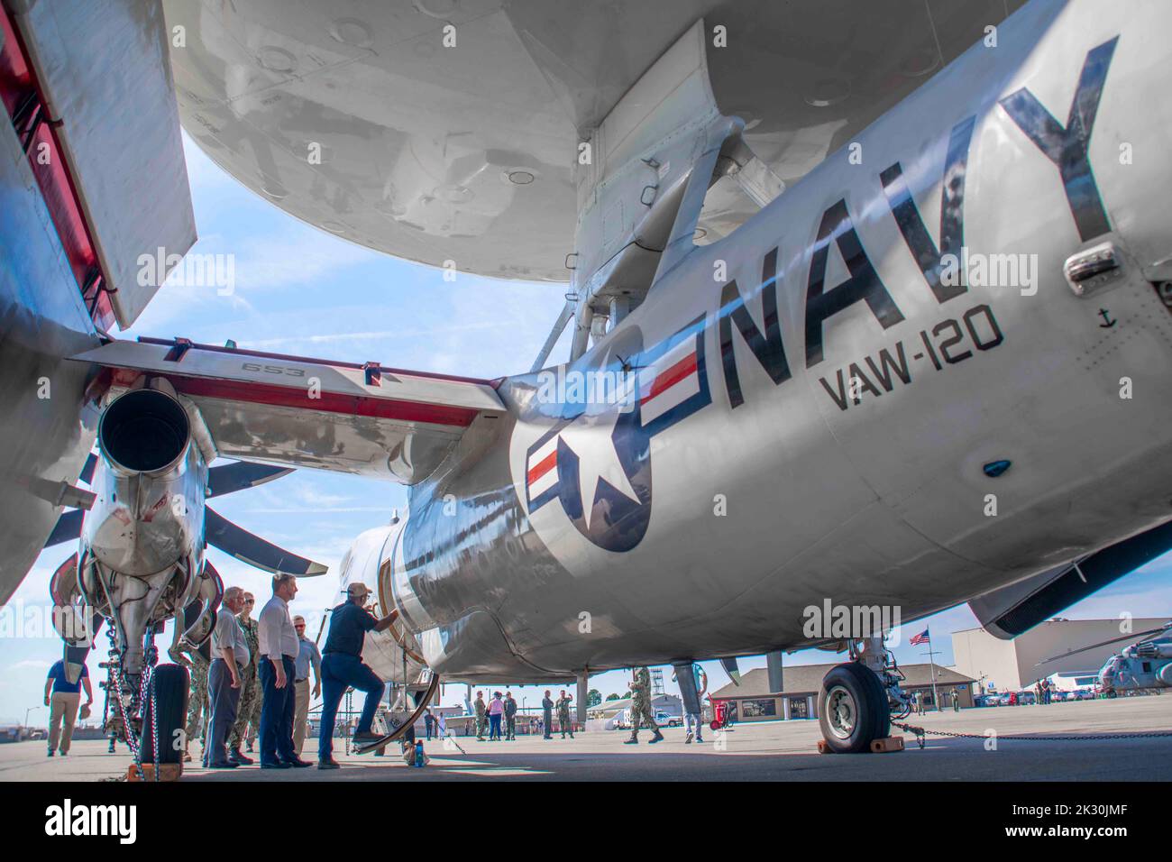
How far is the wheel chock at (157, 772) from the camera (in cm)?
502.0
